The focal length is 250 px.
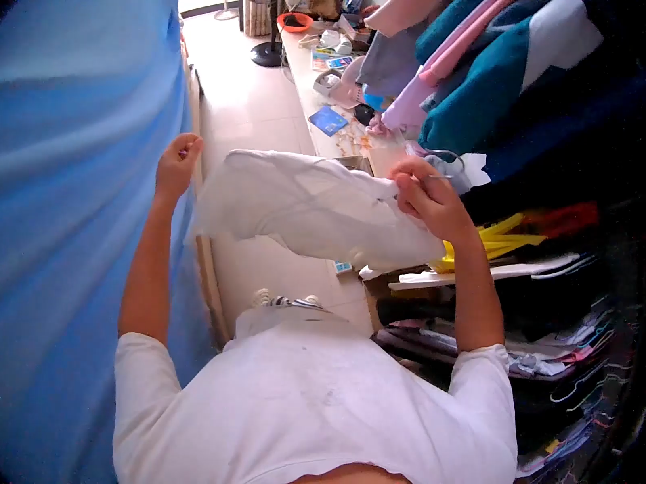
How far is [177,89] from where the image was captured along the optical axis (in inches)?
27.38

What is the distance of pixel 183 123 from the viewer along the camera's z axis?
74.7 centimetres

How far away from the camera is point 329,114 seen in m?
1.075

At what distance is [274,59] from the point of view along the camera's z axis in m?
1.466

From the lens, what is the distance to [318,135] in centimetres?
106.9

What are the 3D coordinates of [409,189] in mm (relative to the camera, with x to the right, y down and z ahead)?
(97, -58, 260)

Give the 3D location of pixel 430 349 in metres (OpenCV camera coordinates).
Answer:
(0.360, 0.348, 0.710)

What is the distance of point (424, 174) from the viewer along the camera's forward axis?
24.7 cm

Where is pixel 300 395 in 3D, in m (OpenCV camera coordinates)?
(-0.019, 0.143, 0.199)

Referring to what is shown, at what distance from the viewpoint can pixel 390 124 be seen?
0.628m

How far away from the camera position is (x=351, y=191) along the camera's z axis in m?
0.301

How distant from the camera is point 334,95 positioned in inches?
42.25
